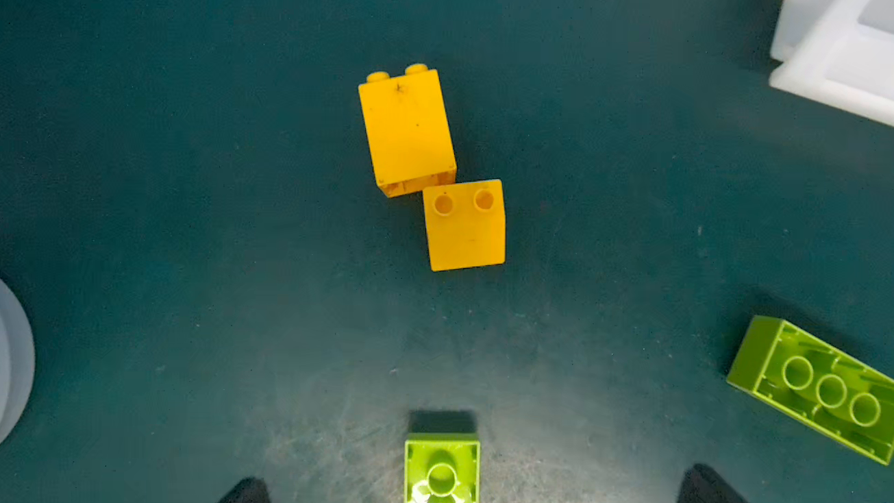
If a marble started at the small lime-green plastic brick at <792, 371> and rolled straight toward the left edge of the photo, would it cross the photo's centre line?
yes
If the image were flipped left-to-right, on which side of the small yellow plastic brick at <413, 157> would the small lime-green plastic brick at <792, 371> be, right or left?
left
